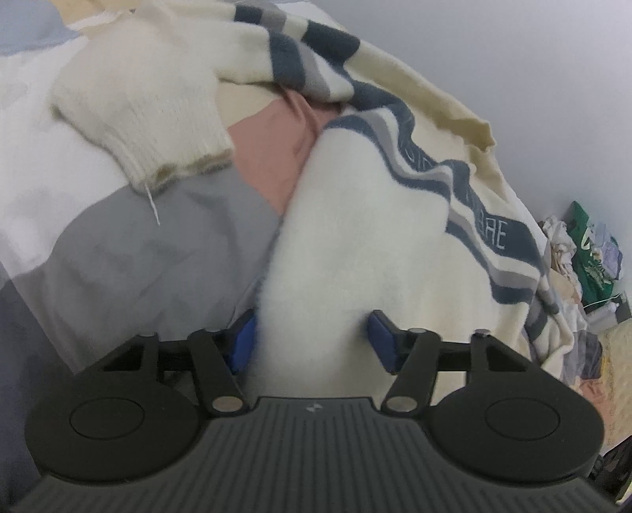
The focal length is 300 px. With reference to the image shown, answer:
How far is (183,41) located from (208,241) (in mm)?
163

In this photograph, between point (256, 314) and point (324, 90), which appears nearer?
point (256, 314)

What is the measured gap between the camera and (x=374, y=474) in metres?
0.040

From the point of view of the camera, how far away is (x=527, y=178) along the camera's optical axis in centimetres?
99.1

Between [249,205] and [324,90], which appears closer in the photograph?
[249,205]

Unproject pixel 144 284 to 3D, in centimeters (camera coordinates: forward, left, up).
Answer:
(12.1, 8.0, -1.7)

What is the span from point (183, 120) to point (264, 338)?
132mm

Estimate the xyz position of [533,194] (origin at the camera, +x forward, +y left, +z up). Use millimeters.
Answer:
(1019, -937, 230)

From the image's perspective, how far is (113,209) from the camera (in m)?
0.124

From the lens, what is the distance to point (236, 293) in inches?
5.90

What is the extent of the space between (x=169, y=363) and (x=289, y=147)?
19.0 cm

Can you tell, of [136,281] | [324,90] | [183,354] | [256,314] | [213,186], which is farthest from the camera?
[324,90]

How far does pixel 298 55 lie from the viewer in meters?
0.248

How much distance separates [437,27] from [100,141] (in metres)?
1.087

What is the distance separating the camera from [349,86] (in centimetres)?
29.0

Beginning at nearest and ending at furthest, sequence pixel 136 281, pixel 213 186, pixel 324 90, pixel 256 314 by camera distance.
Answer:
1. pixel 136 281
2. pixel 256 314
3. pixel 213 186
4. pixel 324 90

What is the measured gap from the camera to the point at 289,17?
0.923 ft

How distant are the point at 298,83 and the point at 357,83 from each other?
0.264 ft

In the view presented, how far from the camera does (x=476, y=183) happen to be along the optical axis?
458 mm

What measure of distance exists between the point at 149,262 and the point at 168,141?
69 mm

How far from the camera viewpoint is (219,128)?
0.169 meters

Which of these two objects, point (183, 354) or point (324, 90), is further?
point (324, 90)

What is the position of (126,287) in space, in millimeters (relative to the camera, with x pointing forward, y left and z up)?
(115, 87, -18)
